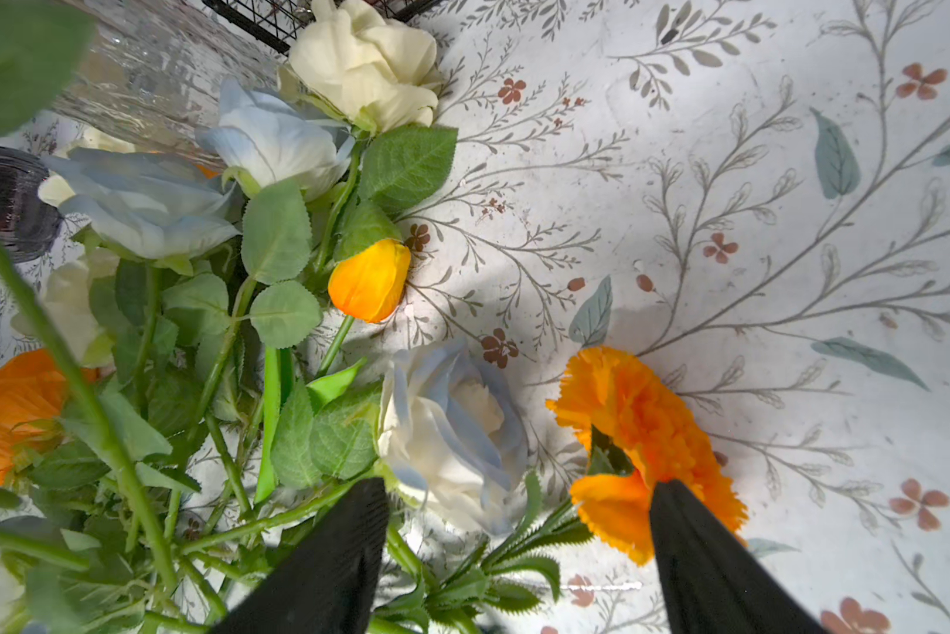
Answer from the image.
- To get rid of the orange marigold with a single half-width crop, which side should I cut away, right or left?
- right
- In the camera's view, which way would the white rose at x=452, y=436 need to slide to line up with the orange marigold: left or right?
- right
